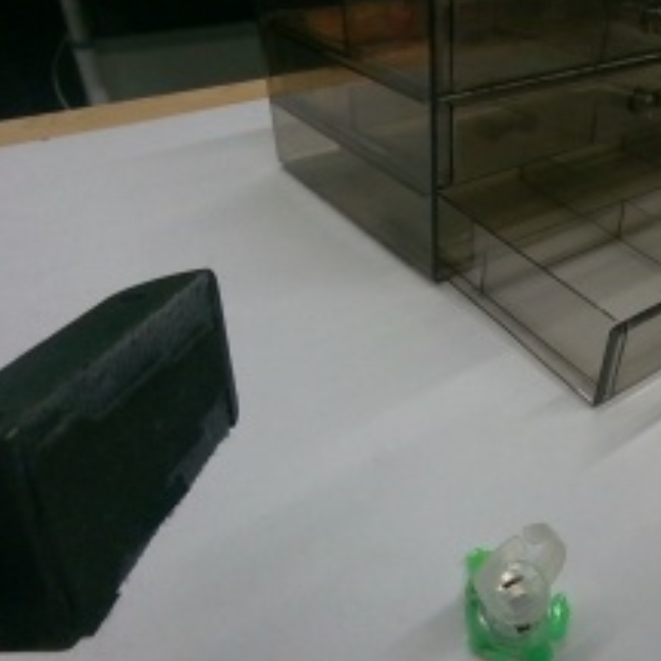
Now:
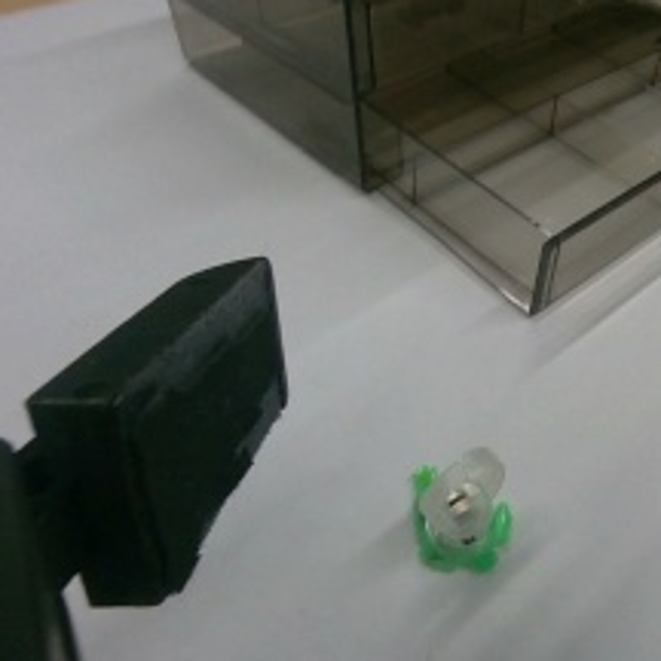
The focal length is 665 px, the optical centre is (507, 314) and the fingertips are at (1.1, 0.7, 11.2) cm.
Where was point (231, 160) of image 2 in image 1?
[310, 250]
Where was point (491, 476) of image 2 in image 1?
[551, 557]
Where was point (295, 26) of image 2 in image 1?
[387, 132]
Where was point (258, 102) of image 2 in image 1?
[342, 200]
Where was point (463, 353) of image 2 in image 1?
[524, 438]
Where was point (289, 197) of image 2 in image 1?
[360, 284]
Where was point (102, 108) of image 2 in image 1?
[199, 201]
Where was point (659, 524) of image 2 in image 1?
out of view
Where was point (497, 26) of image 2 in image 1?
[570, 134]
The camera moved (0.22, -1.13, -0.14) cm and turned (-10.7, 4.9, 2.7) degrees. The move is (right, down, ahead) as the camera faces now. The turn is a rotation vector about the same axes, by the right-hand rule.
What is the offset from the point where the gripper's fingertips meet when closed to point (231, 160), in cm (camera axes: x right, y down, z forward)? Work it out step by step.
Match in image 1: (310, 250)
Lens distortion: small
Corrected for the turn = (310, 250) rotated by (10.7, -4.9, -2.7) degrees = (232, 128)
Shift in y = 128 − 160 = -32 px
Pixels from centre = 128 − 314 = -186 px
Depth = (focal length × move down − pixels from centre × move ahead) / shift = (665 × (-1.13) − (-186) × (-0.14)) / (-32) = (-751.45 − 26.04) / (-32) = -777.49 / (-32) = 24.3 cm
Right of the camera = (x − centre x) × depth / focal length = (231 − 507) × 24.3 / 665 = -10.1 cm
Down from the camera = (y − centre y) × depth / focal length = (160 − 314) × 24.3 / 665 = -5.6 cm
Offset = (right, down, depth) − fingertips = (-10.1, -5.6, 24.3) − (1.1, 0.7, 11.2) = (-11.2, -6.3, 13.1) cm
Between the fingers? no
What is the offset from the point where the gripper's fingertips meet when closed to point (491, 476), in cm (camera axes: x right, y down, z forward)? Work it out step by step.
Match in image 1: (551, 557)
Lens distortion: small
Corrected for the turn = (551, 557) rotated by (10.7, -4.9, -2.7) degrees = (501, 422)
Shift in y = 422 − 476 = -54 px
Pixels from centre = 422 − 314 = 108 px
Depth = (focal length × move down − pixels from centre × move ahead) / shift = (665 × (-1.13) − 108 × (-0.14)) / (-54) = (-751.45 − (-15.12)) / (-54) = -736.33 / (-54) = 13.6 cm
Right of the camera = (x − centre x) × depth / focal length = (491 − 507) × 13.6 / 665 = -0.3 cm
Down from the camera = (y − centre y) × depth / focal length = (476 − 314) × 13.6 / 665 = 3.3 cm
Offset = (right, down, depth) − fingertips = (-0.3, 3.3, 13.6) − (1.1, 0.7, 11.2) = (-1.4, 2.6, 2.4) cm
Between the fingers? no
